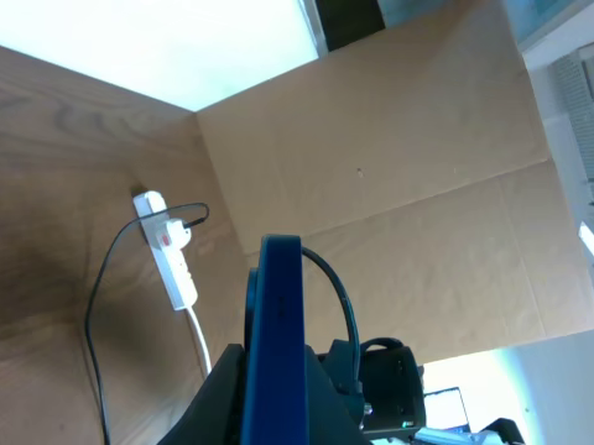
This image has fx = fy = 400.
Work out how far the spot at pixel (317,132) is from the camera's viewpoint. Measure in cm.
It's roughly 100 centimetres from the lens.

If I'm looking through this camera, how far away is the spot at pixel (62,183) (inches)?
I'd say 20 inches.

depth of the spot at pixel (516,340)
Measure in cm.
Its depth is about 98 centimetres.

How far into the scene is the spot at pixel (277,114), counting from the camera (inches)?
That's 40 inches.

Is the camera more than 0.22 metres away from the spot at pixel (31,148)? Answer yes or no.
Yes

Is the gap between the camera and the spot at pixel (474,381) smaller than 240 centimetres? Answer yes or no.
No

